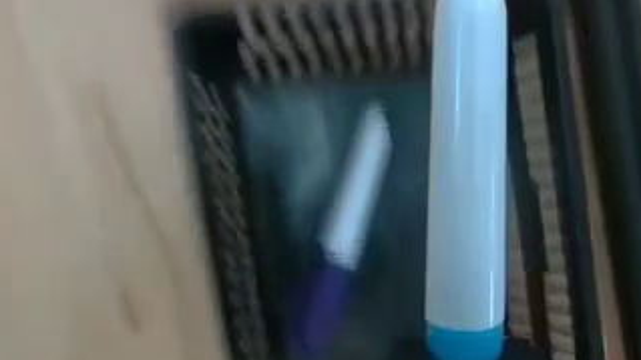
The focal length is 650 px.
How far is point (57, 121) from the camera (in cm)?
21.0
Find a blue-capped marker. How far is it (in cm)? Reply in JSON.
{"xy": [471, 33], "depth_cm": 8.8}
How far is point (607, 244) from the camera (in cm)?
25.8
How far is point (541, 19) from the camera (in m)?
0.196
